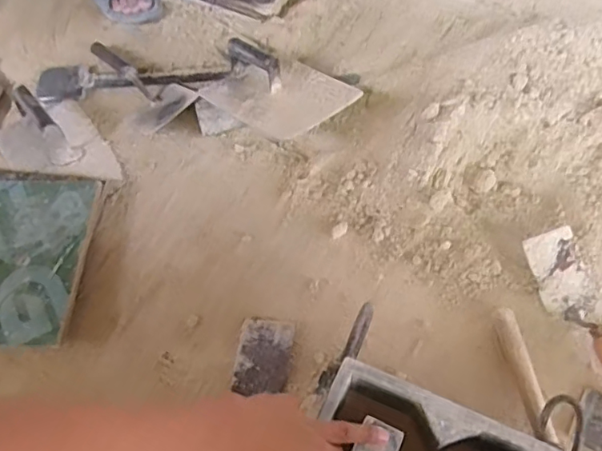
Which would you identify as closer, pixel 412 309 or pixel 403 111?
pixel 412 309

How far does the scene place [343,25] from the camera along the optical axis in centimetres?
99.7

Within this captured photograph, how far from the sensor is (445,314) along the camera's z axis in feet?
2.302

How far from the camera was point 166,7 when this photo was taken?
3.428 feet

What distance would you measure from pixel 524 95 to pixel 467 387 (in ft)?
1.399

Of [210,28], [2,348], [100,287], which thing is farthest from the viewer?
[210,28]

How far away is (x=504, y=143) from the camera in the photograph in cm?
80.4

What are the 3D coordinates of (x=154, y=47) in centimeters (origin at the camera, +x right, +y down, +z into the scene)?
(-27.4, -33.4, 100.5)

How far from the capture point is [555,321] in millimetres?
689

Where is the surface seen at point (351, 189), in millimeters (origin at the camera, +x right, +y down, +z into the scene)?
(74, -54, 792)

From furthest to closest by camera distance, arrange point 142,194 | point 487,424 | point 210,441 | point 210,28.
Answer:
point 210,28 → point 142,194 → point 487,424 → point 210,441

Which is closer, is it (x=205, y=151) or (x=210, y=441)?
(x=210, y=441)

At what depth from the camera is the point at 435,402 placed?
1.692 ft

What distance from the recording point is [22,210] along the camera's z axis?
2.527ft

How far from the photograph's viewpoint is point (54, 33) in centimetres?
101.3

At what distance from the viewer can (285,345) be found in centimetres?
68.3

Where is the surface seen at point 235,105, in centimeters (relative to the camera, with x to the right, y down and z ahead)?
(-9.7, -17.9, 79.6)

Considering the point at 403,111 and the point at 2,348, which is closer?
the point at 2,348

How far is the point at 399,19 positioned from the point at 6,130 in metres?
0.706

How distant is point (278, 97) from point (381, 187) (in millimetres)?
207

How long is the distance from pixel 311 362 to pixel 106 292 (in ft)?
0.995

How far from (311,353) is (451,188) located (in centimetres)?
31.3

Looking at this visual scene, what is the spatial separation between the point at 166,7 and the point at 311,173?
1.627 ft
